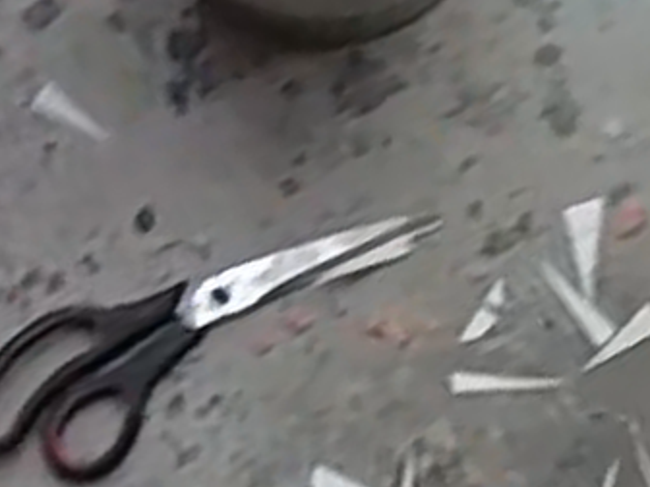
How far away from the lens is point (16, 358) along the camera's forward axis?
2.342ft

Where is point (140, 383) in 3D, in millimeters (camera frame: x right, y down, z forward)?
(-87, 66, 709)

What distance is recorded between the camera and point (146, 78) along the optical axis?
29.65 inches

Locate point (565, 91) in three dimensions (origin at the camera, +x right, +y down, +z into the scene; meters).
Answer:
(0.121, -0.077, 0.740)

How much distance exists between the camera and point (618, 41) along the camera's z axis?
746 millimetres

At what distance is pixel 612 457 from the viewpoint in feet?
2.27

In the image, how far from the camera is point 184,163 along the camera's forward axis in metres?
0.74

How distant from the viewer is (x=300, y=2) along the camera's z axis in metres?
0.71

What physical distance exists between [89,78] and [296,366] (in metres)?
0.18

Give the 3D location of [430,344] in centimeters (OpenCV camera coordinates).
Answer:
(5.1, 4.9, 71.2)

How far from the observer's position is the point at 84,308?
2.366 ft

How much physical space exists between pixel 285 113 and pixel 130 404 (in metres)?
0.16

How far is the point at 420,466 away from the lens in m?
0.69

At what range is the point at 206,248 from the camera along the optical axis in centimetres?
72.9

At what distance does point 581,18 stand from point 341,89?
0.422 ft

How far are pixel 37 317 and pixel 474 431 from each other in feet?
0.71

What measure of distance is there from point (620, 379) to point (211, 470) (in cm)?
19.9

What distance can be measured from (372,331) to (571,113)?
0.15m
